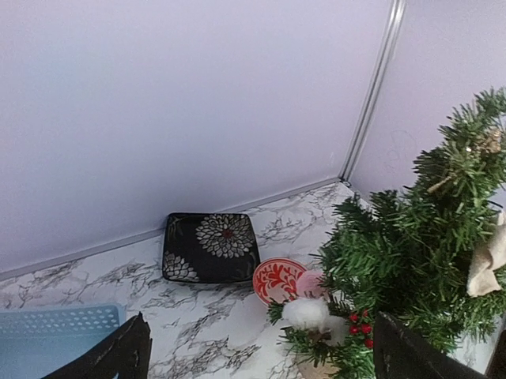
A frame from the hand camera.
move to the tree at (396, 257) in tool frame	Right by 5 in, down by 2 in and forward by 4 in
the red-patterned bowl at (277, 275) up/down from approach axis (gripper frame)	Down by 10 in
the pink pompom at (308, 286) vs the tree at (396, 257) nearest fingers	The tree
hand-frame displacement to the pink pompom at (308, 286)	Right by 3 in, down by 8 in and forward by 10 in
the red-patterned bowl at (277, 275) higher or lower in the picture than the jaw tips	Higher
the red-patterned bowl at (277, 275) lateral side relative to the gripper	Right
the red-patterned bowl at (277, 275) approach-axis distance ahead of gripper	13 in
